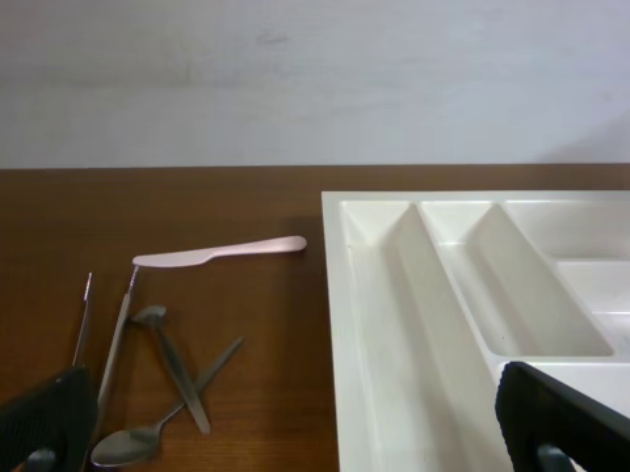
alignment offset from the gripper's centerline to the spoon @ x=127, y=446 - 0.105 meters to the left, 0.157 meters down
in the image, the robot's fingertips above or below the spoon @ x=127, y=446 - above
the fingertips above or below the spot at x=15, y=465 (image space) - above
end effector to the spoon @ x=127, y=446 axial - 0.105 meters
